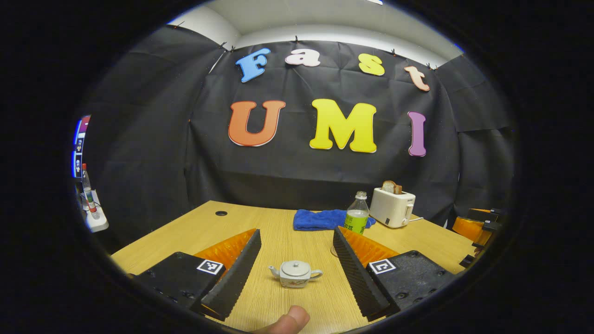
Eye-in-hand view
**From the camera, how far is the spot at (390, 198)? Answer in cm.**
50.1 cm

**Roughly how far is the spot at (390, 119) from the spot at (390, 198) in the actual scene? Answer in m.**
0.504 m

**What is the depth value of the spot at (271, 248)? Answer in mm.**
371 mm

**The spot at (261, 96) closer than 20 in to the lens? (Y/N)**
N

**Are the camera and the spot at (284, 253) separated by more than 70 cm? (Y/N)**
N

